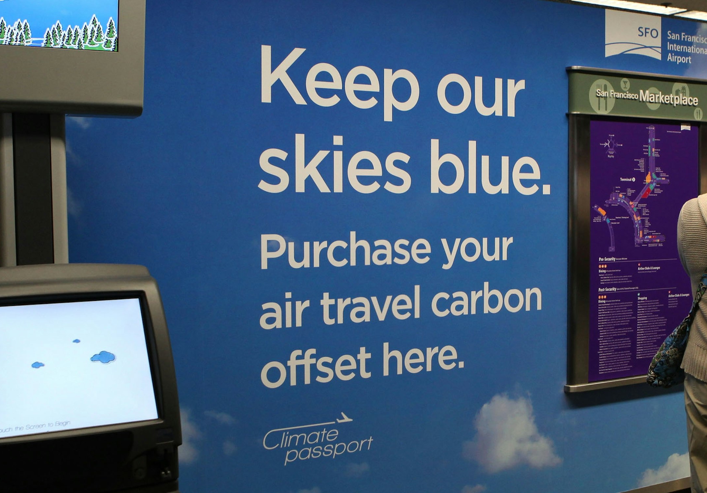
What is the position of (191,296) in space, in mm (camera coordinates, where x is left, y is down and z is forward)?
(531, 163, 2747)

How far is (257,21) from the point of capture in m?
2.82

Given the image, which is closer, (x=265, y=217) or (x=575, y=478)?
(x=265, y=217)

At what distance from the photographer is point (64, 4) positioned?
75.2 inches

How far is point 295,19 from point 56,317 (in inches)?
58.4

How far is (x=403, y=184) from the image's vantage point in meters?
3.12

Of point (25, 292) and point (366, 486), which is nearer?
point (25, 292)

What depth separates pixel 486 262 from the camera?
3.31m

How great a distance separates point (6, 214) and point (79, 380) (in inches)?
18.5

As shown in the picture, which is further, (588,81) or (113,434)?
(588,81)

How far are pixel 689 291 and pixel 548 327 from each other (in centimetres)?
79

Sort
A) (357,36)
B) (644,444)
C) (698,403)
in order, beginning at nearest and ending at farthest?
(698,403) < (357,36) < (644,444)

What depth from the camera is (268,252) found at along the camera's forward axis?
2.87 metres

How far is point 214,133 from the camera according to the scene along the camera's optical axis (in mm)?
2770

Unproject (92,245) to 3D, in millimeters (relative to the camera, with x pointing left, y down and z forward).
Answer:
(802, -4, 2588)

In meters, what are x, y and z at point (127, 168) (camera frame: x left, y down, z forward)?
(0.71, -0.24, 2.63)

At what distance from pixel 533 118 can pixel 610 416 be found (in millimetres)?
1342

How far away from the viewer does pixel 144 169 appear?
2665 millimetres

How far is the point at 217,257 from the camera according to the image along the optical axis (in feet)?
9.14

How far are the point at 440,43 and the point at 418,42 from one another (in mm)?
98

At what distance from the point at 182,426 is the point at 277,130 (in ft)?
3.42

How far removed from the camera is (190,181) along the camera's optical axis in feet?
8.99

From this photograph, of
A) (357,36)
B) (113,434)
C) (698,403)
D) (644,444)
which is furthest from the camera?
(644,444)
